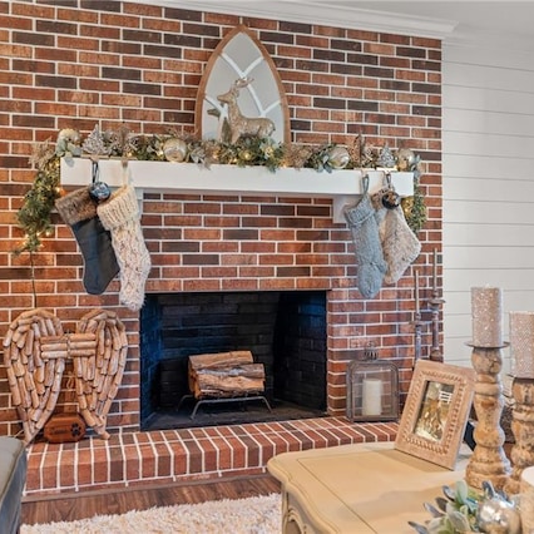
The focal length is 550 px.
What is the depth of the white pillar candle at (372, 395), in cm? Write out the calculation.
Endpoints: (372, 378), (372, 416)
Real size ≈ 21.4 cm
Apparent size = 416 - 378 = 38 px
Distance from the camera = focal length · real size / apparent size = 550 · 21.4 / 38 = 309.7 cm
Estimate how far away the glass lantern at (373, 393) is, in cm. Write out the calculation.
Endpoints: (374, 359), (373, 421)
Real size ≈ 35.0 cm
Apparent size = √((374 - 373)² + (421 - 359)²) = 62 px
Distance from the camera = focal length · real size / apparent size = 550 · 35.0 / 62 = 310.5 cm
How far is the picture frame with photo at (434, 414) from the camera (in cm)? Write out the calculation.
Endpoints: (449, 364), (424, 460)
Real size ≈ 27.7 cm
Apparent size = √((449 - 424)² + (460 - 364)²) = 99 px
Distance from the camera = focal length · real size / apparent size = 550 · 27.7 / 99 = 153.9 cm
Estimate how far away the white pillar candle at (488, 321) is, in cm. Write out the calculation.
Endpoints: (486, 286), (487, 347)
Real size ≈ 14.4 cm
Apparent size = √((487 - 486)² + (347 - 286)²) = 61 px
Distance from the camera = focal length · real size / apparent size = 550 · 14.4 / 61 = 129.8 cm
